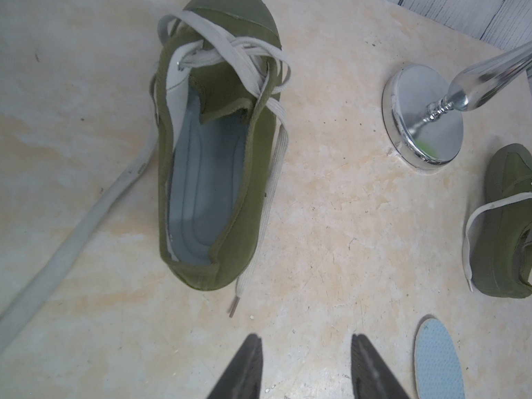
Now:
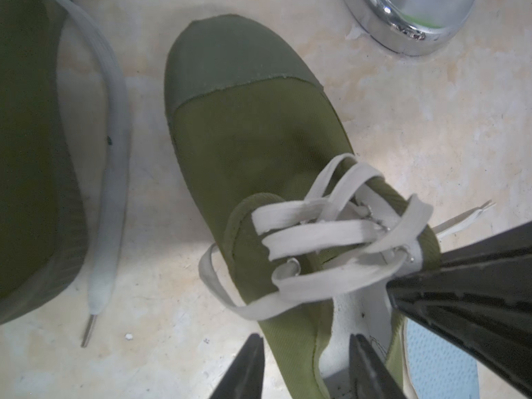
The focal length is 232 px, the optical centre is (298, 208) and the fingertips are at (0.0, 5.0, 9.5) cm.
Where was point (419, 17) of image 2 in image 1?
[427, 149]
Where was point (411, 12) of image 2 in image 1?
[421, 145]
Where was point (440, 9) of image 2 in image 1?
[440, 148]
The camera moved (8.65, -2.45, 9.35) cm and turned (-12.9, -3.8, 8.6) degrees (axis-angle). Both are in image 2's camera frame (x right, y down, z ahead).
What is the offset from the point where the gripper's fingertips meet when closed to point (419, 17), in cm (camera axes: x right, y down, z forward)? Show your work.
Same point in image 1: (427, 149)
Lens distortion: small, but non-square pixels can throw off triangulation
Depth ~ 18.7 cm
Right of the camera ~ 9.8 cm
Down from the camera ~ -14.5 cm
Offset = (right, down, depth) - fingertips = (9.8, -14.5, 18.7) - (0.0, 5.0, 9.5) = (9.8, -19.5, 9.2) cm
If I closed now, would that point be between the fingertips? no
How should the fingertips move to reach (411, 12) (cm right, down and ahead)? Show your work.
Same point in image 1: (421, 145)
Lens distortion: small, but non-square pixels can throw off triangulation
Depth ~ 18.5 cm
Right of the camera ~ 9.0 cm
Down from the camera ~ -14.6 cm
Offset = (right, down, depth) - fingertips = (9.0, -14.6, 18.5) - (0.0, 5.0, 9.5) = (9.0, -19.6, 9.0) cm
If I closed now, would that point be between the fingertips? no
